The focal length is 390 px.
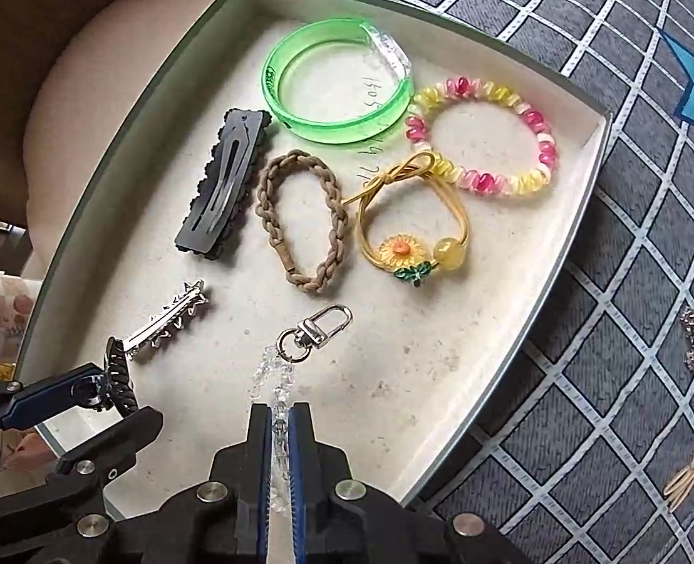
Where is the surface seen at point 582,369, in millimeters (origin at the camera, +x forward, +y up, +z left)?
(151, -36, -111)

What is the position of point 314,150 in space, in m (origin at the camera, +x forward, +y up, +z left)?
(0.179, 0.064, 0.014)

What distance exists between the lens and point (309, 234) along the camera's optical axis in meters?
0.174

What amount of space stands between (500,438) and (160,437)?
0.172 metres

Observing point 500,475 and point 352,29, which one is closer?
point 500,475

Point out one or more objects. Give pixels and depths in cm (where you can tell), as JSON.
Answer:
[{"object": "pink-and-yellow spiral bracelet", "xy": [481, 141]}, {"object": "shallow white tray", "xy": [581, 185], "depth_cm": 13.9}, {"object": "clear bead chain", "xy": [279, 374]}, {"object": "yellow flower hair tie", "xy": [411, 242]}]

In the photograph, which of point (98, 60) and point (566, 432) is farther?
point (98, 60)

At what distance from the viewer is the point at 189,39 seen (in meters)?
0.170

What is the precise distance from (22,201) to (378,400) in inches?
20.97

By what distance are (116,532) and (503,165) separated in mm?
192

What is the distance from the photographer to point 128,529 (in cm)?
5.5

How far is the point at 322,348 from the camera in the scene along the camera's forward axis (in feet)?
0.549

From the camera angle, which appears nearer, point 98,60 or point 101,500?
point 101,500

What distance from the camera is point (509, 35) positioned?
0.174 meters

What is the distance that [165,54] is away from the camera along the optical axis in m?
0.365

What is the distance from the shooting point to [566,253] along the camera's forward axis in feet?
0.415

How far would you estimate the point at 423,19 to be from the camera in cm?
15.1

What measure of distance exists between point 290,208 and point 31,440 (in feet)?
3.092
